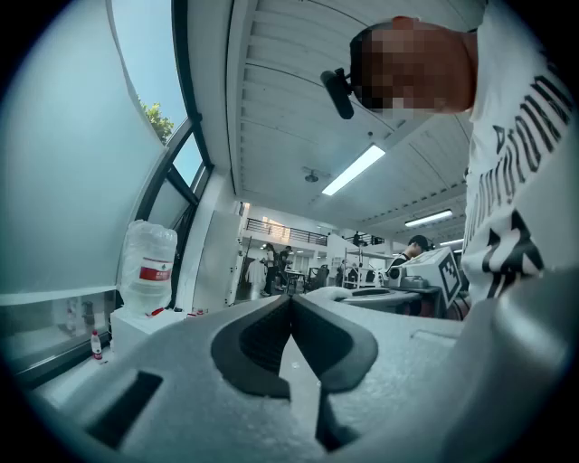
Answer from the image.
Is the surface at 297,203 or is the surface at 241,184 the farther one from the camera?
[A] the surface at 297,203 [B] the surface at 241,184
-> A
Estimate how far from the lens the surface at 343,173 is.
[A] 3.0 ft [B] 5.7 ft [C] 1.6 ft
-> B
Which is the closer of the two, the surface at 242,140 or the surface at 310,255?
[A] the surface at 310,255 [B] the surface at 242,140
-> B
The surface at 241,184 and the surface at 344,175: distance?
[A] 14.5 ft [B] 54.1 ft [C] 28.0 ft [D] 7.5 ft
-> D
